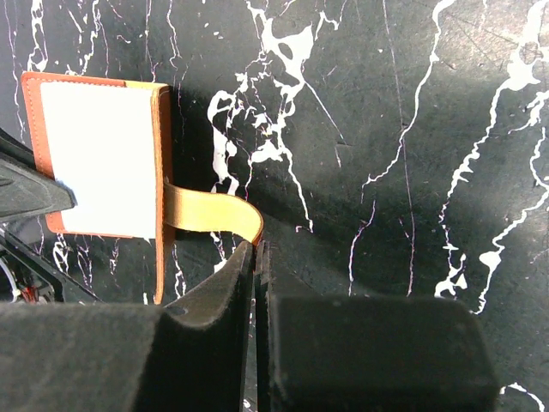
distance from camera to the point at (201, 29), in inches? -> 7.0
distance from camera to the point at (100, 67), in inches? -> 9.0
distance from camera to the point at (187, 57), in inches? -> 7.4
distance from camera to the point at (172, 51), in inches? -> 7.6
